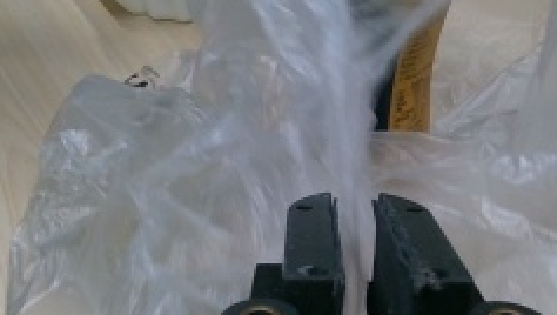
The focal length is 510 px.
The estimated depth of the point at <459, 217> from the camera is 19.7 centimeters.
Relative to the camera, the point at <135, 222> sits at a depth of 20.5 centimeters.
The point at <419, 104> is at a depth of 21.4 centimeters.
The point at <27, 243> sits 22.6 centimeters from the camera.
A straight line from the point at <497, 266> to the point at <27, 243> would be 19.6 centimeters long.
